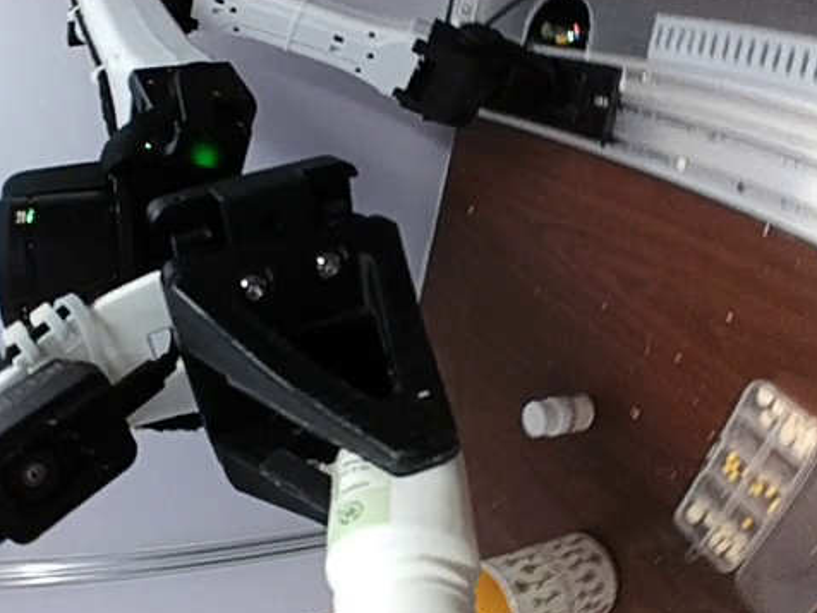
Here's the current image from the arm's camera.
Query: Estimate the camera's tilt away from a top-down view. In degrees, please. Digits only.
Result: 61
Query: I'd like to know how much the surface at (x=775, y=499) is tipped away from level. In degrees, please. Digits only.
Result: 11
